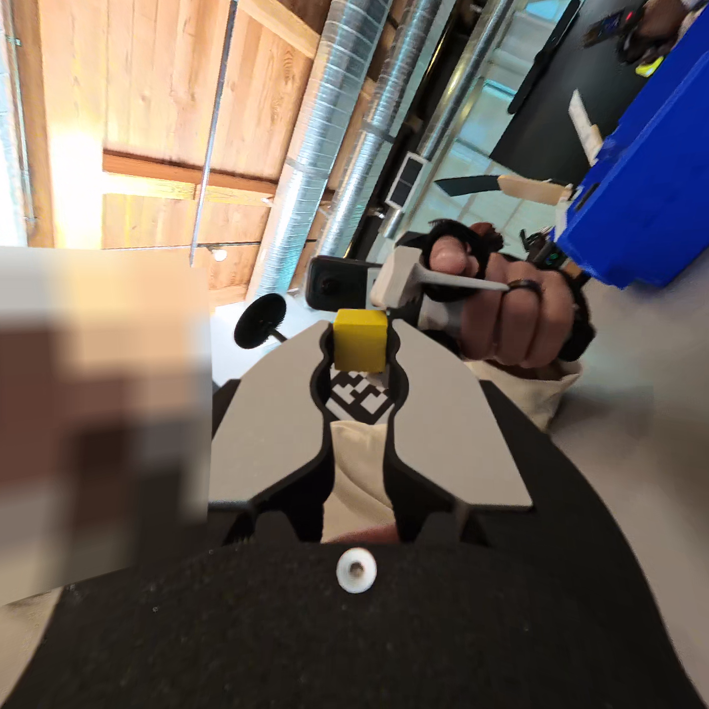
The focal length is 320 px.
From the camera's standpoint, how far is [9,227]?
140.2cm

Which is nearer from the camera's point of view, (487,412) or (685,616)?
(487,412)

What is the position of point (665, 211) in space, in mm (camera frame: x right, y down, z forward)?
(281, -129, 279)

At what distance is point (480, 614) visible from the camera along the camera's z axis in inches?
1.78

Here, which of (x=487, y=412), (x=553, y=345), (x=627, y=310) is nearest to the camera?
(x=487, y=412)

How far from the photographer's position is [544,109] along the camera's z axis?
307.7 centimetres

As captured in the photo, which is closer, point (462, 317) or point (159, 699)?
point (159, 699)

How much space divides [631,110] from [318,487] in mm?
1063

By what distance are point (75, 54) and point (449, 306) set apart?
7.193 ft

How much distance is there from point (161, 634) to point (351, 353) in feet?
0.293

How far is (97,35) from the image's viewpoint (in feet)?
4.724

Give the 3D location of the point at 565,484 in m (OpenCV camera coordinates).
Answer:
(0.044, 0.027, 0.066)

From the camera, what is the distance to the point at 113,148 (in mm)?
2168

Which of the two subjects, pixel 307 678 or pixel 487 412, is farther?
pixel 487 412

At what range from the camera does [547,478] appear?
6.7 centimetres

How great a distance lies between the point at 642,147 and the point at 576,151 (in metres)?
3.824

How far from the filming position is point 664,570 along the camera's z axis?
12.8cm

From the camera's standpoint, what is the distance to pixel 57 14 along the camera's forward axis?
4.297 feet

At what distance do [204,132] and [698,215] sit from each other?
125.56 inches

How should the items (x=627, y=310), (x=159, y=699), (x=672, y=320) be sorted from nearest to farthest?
(x=159, y=699)
(x=672, y=320)
(x=627, y=310)

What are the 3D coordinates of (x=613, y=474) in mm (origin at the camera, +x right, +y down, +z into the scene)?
(157, 72, 192)

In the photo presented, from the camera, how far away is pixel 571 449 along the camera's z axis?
10.02 inches

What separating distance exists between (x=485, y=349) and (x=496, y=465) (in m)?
0.149
